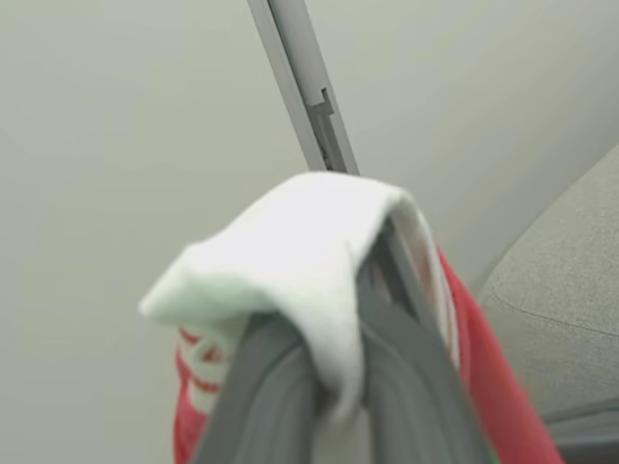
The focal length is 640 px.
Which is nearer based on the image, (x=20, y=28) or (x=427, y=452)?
(x=427, y=452)

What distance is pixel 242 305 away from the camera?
0.269 feet

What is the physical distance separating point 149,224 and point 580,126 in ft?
2.762

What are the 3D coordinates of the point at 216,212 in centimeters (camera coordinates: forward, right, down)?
(69.5, -9.8, -2.2)

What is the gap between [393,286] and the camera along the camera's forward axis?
89 mm

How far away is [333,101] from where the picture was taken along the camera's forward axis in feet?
2.535

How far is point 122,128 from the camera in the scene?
0.621m

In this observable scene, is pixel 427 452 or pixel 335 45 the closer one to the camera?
pixel 427 452

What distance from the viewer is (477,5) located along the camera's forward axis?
91.4cm

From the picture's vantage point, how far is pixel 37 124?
0.574 m

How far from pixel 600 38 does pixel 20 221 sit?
1.044m

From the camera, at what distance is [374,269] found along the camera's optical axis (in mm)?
90

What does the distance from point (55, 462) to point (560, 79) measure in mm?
949

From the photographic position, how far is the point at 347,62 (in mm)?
777

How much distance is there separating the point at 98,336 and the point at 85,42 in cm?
27.9

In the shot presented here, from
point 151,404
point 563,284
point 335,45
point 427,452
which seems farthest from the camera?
point 335,45

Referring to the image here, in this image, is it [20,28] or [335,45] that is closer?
[20,28]

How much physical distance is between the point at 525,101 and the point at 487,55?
12.6 centimetres

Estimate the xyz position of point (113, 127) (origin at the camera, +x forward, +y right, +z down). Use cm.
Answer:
(61.6, -18.6, -10.1)

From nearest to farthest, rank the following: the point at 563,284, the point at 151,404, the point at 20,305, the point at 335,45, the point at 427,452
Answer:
the point at 427,452 → the point at 563,284 → the point at 20,305 → the point at 151,404 → the point at 335,45

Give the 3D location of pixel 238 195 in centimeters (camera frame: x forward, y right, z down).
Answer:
(70.7, -7.6, -4.1)

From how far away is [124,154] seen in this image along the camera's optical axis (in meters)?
0.626

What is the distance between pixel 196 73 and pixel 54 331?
28.5cm
